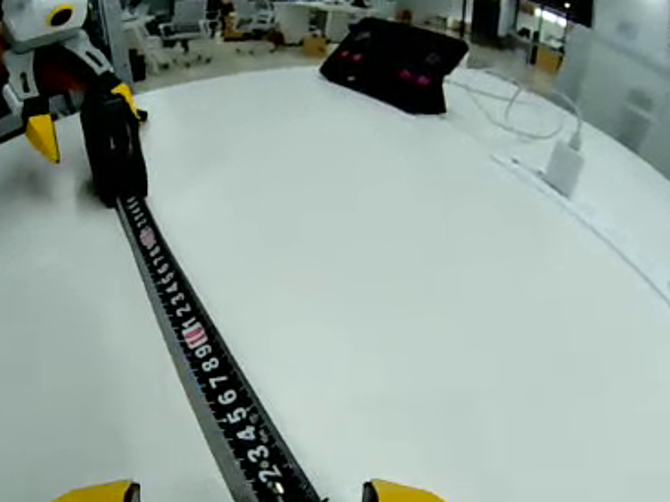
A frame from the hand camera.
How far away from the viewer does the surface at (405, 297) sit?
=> The camera is 225 mm from the surface at (405, 297).
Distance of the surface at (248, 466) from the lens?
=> It's 125 mm away.
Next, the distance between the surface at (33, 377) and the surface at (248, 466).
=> That's roughly 124 mm.
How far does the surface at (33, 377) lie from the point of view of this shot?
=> The depth is 143 mm.
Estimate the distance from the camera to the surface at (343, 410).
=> 163 mm.
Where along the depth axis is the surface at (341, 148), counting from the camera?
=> Looks like 378 mm.
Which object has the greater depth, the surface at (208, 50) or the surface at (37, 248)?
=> I'd go with the surface at (208, 50).
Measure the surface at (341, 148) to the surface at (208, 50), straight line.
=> 4215 mm
